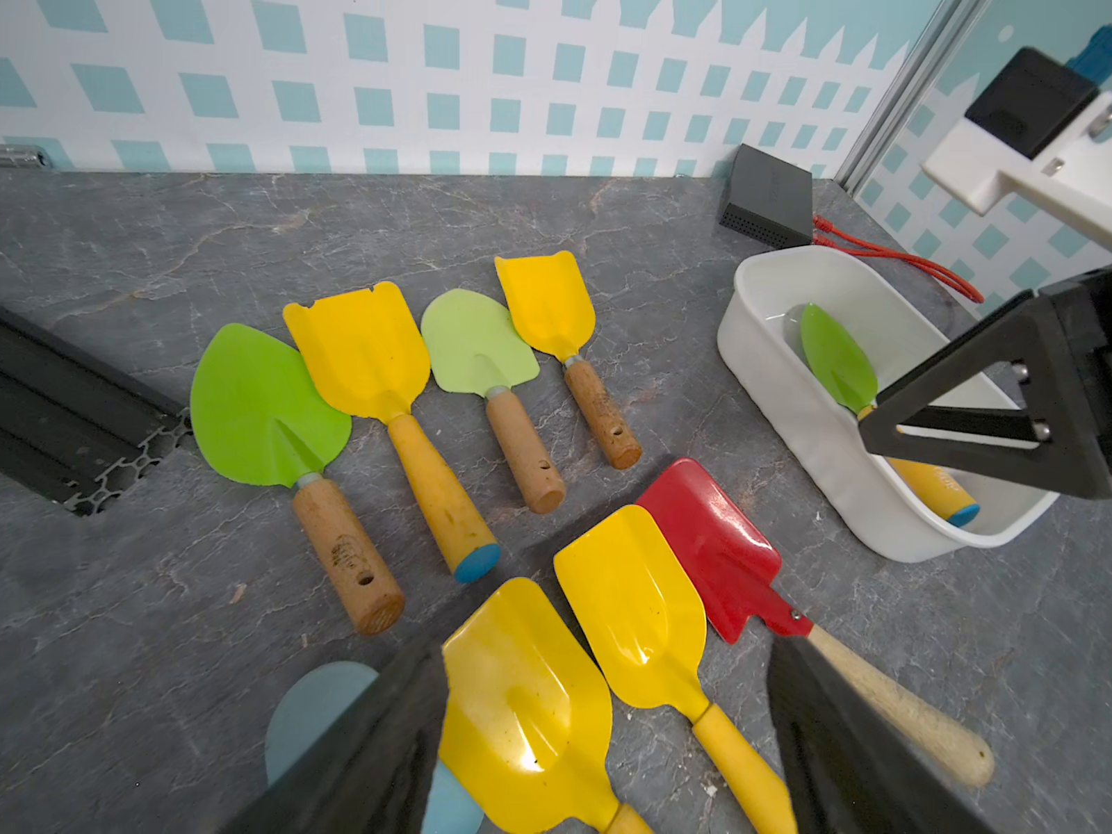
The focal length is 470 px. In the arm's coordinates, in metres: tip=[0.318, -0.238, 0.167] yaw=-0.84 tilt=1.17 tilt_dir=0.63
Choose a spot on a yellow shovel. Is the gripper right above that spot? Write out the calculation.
Yellow shovel: at (359, 340)
Where the gripper would land: (523, 748)
Error right in the picture ≈ -0.130 m
Error up in the picture ≈ 0.203 m
Picture right, in the arm's axes = (cos(yaw), sin(yaw)) = (cos(-0.84), sin(-0.84)) = (0.667, -0.745)
Picture up, in the arm's axes = (-sin(yaw), cos(yaw)) = (0.745, 0.667)
Move = error right × picture right + error up × picture up = -0.130 × (0.667, -0.745) + 0.203 × (0.745, 0.667) = (0.065, 0.232) m
Target = tip + move = (0.318, -0.238) + (0.065, 0.232) = (0.383, -0.006) m
Distance to move = √(0.065² + 0.232²) = 0.241 m
Lined up (within 0.02 m)? 0.241 ≥ 0.02, so no
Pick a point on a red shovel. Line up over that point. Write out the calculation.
Red shovel: at (730, 560)
Where the gripper would land: (523, 748)
Error right in the picture ≈ 0.118 m
Error up in the picture ≈ 0.093 m
Picture right, in the arm's axes = (cos(yaw), sin(yaw)) = (cos(-0.84), sin(-0.84)) = (0.667, -0.745)
Picture up, in the arm's axes = (-sin(yaw), cos(yaw)) = (0.745, 0.667)
Move = error right × picture right + error up × picture up = 0.118 × (0.667, -0.745) + 0.093 × (0.745, 0.667) = (0.148, -0.026) m
Target = tip + move = (0.318, -0.238) + (0.148, -0.026) = (0.466, -0.264) m
Distance to move = √(0.148² + (-0.026)²) = 0.150 m
Lined up before moving (within 0.02 m)? 0.150 ≥ 0.02, so no
